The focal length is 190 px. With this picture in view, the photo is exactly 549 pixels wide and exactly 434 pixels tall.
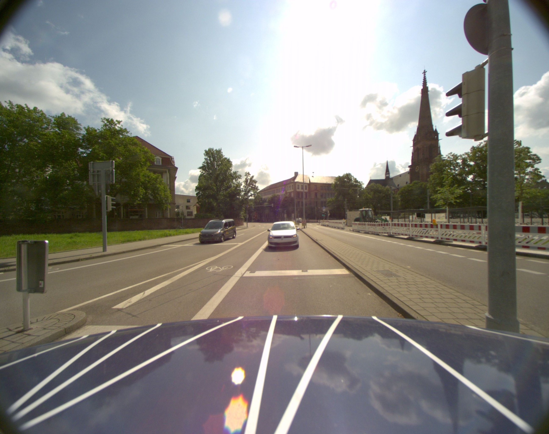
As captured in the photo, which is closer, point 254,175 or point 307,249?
point 307,249

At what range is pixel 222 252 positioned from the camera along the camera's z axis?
34.5ft

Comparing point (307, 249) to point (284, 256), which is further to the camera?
point (307, 249)

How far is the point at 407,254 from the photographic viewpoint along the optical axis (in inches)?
330

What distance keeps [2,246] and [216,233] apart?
1275 centimetres

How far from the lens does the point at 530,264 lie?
259 inches

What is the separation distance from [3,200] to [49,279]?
111ft

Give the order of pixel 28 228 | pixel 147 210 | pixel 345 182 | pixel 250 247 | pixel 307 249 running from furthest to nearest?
pixel 345 182 > pixel 147 210 > pixel 28 228 > pixel 250 247 > pixel 307 249

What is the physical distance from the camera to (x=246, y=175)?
56480 mm

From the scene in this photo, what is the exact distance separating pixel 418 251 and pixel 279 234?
6750 millimetres

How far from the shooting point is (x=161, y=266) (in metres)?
7.80

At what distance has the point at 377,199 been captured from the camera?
259ft

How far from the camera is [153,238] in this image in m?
17.9

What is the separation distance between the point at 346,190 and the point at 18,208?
84422 millimetres

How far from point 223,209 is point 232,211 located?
7.60 ft

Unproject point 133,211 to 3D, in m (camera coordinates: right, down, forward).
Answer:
(-33.52, -1.87, 45.44)

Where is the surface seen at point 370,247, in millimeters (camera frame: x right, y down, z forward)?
(5076, 1521, 10305)

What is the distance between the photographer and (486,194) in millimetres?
46110

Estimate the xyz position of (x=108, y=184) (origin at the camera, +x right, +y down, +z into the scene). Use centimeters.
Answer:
(-943, -194, 1088)

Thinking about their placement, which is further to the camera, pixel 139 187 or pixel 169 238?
pixel 139 187

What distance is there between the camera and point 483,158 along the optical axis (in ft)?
153

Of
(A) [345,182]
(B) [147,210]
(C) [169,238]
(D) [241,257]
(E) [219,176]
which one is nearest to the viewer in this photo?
(D) [241,257]

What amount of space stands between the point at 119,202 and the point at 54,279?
146ft
